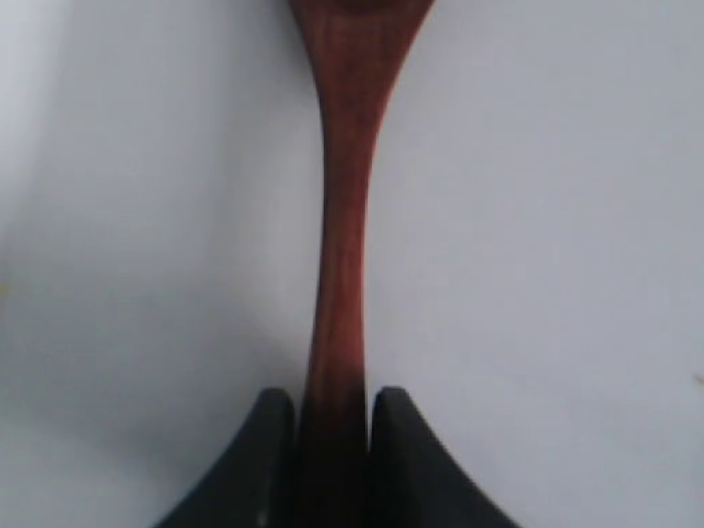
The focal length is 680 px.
What's the range from the camera to the surface at column 65, row 484?
a) 12.3 centimeters
b) 27.0 centimeters

a

Tell me how far into the scene the surface at column 511, row 108 sits, measured from the camera.
a) 39.5 centimeters
b) 14.2 centimeters
c) 23.7 centimeters
d) 8.5 centimeters

b

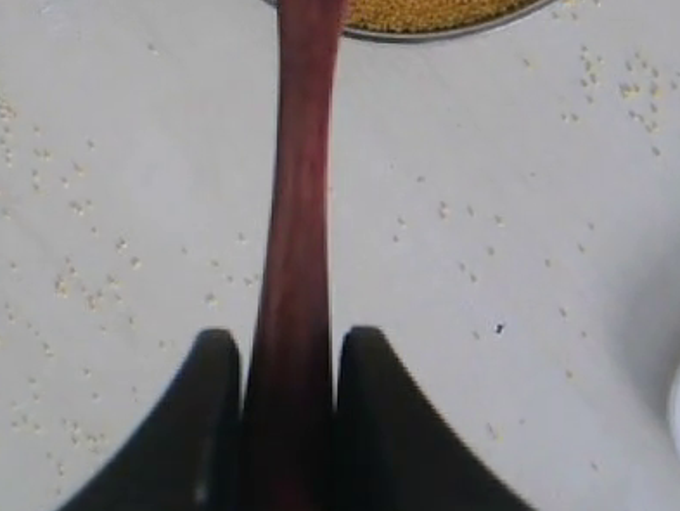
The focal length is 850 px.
What's the range from the camera to the surface at column 42, row 354?
a) 14.8 centimeters
b) 30.2 centimeters

b

Tell me how far into the scene the surface at column 419, row 38 sits, measured from the camera.
a) 32.9 centimeters
b) 21.6 centimeters
c) 14.2 centimeters

b

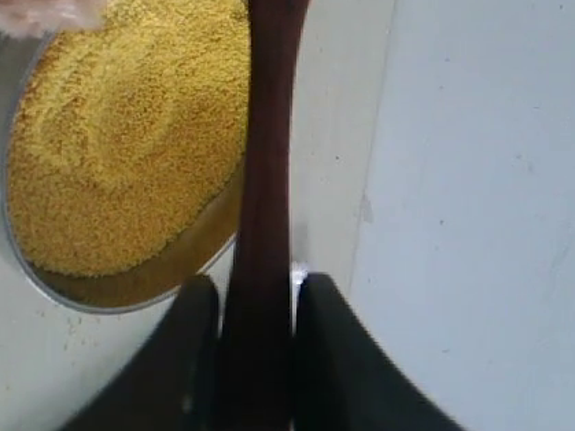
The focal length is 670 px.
What's the range from the camera to the surface at column 99, row 4?
a) 89.5 centimeters
b) 19.8 centimeters
c) 42.1 centimeters

b

Tell me how far into the scene the surface at column 187, row 353 sits, measured from the camera.
a) 9.0 centimeters
b) 4.6 centimeters
c) 17.7 centimeters

a

